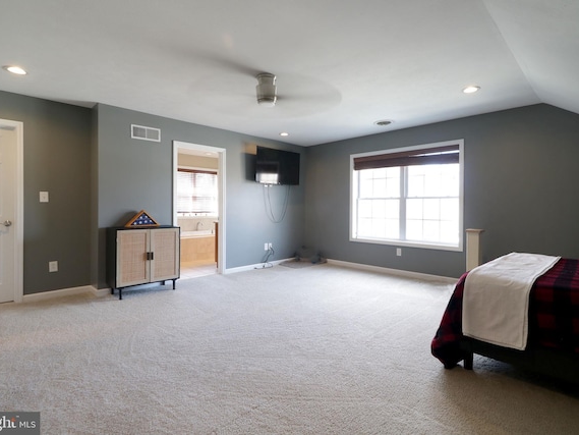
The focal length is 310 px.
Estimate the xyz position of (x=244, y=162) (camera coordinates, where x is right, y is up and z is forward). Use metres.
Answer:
(-0.80, 0.99, 5.56)

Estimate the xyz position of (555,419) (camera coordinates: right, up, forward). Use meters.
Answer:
(1.42, -1.08, 1.62)

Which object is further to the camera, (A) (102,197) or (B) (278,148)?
(B) (278,148)

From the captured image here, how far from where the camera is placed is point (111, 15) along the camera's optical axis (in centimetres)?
213

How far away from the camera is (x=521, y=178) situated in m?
3.92

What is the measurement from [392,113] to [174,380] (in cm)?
400

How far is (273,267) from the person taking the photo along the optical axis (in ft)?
19.0

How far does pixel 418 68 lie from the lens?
2862 mm

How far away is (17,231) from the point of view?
366cm

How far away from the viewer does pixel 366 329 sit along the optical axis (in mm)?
2856

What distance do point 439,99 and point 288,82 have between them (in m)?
1.88

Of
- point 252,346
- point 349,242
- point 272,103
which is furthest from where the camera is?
point 349,242

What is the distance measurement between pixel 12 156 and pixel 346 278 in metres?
4.67

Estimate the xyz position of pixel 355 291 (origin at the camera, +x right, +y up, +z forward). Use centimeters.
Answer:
(89, -100, 412)

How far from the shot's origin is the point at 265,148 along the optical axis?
5693mm

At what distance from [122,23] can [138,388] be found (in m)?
2.48

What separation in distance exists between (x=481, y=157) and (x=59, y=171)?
5618mm

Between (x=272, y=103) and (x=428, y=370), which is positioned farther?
(x=272, y=103)

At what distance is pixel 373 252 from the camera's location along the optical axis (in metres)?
5.47

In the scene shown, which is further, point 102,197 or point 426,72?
point 102,197

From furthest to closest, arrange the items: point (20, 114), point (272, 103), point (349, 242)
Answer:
point (349, 242)
point (20, 114)
point (272, 103)

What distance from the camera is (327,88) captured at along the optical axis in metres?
3.35

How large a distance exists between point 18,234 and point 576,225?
6.55 m
